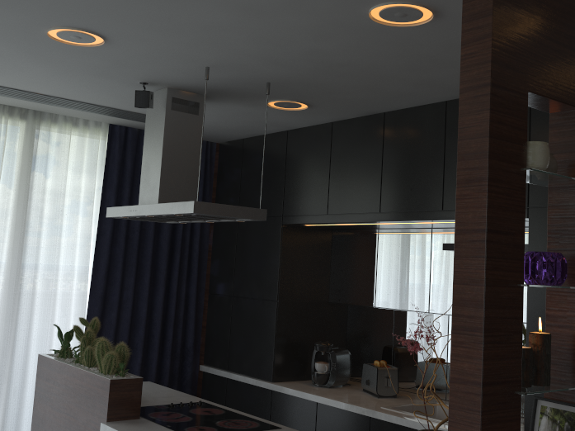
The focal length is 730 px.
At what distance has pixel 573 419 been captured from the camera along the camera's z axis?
2148 mm

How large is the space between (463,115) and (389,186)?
236cm

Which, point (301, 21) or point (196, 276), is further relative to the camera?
point (196, 276)

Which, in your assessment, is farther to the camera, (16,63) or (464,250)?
(16,63)

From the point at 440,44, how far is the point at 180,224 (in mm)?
3213

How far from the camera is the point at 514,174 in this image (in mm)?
2012

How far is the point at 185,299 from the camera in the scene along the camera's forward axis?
5846 mm

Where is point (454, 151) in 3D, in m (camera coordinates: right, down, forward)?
(0.93, -0.36, 4.00)

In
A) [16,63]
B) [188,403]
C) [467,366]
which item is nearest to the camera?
[467,366]

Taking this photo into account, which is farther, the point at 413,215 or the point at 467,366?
the point at 413,215

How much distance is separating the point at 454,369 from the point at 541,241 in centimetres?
175

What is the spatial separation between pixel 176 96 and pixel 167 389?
6.03 feet

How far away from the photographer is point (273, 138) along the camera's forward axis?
5.40 m

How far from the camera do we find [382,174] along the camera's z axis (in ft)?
14.6

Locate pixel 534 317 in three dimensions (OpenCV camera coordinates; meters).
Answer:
(0.73, 0.30, 2.14)

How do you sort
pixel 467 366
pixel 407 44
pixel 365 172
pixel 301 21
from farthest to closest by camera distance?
pixel 365 172, pixel 407 44, pixel 301 21, pixel 467 366

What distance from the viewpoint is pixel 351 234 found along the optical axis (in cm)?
533

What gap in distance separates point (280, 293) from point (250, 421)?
1.49 m

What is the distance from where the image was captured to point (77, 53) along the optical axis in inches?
143

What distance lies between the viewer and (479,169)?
1962 millimetres

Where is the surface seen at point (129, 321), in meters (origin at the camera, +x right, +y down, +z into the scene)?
(-1.18, 0.79, 5.54)

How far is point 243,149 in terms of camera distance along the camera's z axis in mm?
5708

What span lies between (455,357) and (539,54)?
3.01 ft
